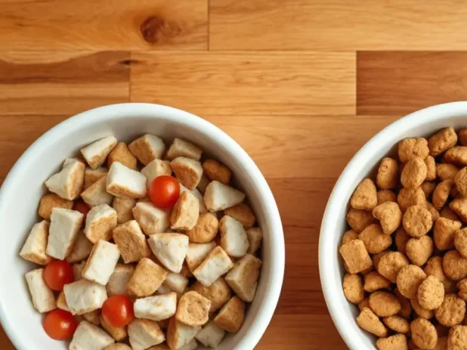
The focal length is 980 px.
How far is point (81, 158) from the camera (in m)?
0.524
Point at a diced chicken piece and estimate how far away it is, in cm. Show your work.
Position in the image: (63, 231)
Edge pixels: (55, 258), (70, 209)
Apparent size = sqrt((70 - 55)^2 + (258 - 209)^2) = 51 px
Physical size ≈ 2.6 cm
Depth = focal length * physical size / apparent size = 980 * 2.6 / 51 = 50.0 cm
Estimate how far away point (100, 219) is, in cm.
49.8
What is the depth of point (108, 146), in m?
0.516
